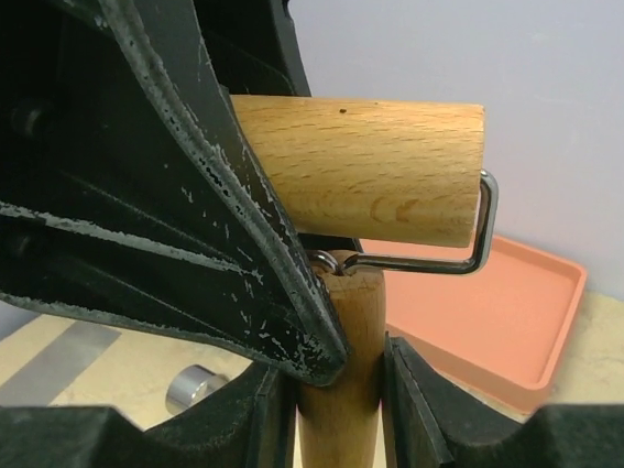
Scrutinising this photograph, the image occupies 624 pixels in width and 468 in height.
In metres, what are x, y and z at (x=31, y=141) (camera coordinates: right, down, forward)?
(-0.049, -0.016, 0.088)

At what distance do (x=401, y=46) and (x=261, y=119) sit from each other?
0.579 m

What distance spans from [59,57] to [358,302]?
0.074 meters

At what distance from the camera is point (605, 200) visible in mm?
550

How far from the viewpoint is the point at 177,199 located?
90 mm

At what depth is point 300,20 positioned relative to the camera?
0.697 metres

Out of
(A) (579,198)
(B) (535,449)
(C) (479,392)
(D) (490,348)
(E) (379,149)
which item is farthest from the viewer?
(A) (579,198)

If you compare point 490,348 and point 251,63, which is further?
point 490,348

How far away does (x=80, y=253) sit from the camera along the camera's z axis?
0.102m

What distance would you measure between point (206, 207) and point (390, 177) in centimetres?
3.5

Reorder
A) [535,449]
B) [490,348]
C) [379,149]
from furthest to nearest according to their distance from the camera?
[490,348] > [379,149] > [535,449]

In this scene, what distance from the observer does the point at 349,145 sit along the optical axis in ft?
0.306

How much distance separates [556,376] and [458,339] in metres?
0.113

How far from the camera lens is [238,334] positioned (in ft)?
0.341

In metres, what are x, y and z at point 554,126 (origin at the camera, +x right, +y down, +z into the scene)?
(0.286, -0.127, 0.546)

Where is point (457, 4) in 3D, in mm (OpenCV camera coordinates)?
(170, -266, 550)

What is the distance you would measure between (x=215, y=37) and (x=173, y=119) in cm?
5.0

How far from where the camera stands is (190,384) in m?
0.477

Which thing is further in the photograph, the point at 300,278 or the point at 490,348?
the point at 490,348

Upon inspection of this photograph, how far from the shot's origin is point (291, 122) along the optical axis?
3.86 inches

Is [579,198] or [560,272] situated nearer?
[579,198]

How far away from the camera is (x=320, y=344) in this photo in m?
0.101

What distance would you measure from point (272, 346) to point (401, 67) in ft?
1.968
